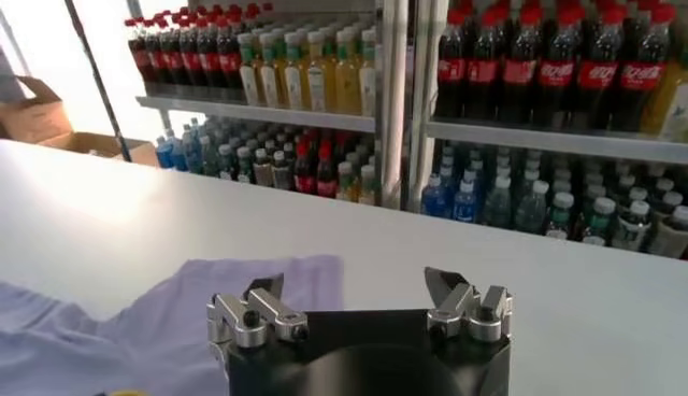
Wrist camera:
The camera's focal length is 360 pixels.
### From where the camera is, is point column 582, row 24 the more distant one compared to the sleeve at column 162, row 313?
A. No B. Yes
B.

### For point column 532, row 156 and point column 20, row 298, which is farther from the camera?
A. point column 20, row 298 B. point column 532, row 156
B.

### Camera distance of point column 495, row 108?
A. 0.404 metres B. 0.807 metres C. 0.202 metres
B.

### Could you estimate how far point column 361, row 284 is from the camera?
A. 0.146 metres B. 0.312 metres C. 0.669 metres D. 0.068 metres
B.

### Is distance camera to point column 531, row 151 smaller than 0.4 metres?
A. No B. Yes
A.

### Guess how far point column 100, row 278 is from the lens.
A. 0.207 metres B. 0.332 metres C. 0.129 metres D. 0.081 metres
B.

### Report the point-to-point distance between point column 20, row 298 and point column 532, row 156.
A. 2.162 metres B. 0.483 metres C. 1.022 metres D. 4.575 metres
C.

